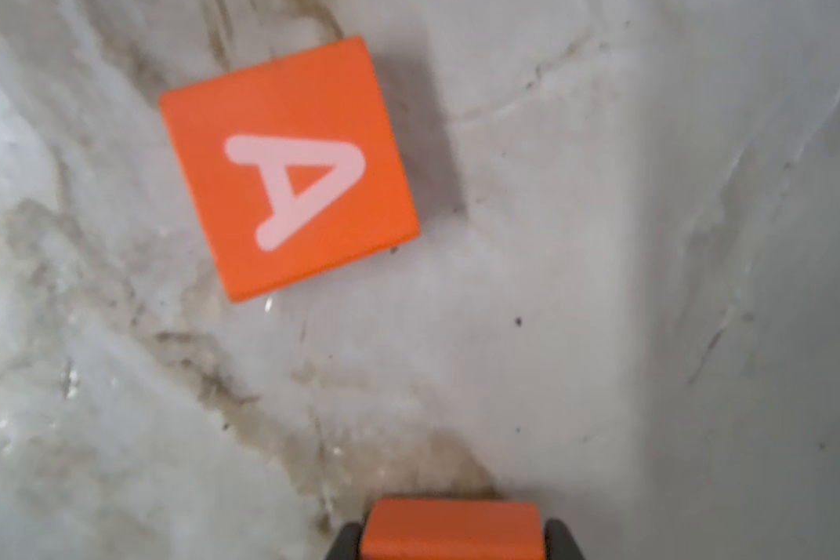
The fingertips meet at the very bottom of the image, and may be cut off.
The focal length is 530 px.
Prompt: Give me the depth of the block at (284, 146). Answer in inches.
Response: approximately 3.0 in

Prompt: by how far is the block at (284, 146) above or below the gripper axis in the wrist cam image
Answer in inches.
Response: up 2.6 in

Prompt: Does the block at (284, 146) appear on the right-hand side relative to the gripper?
Response: no

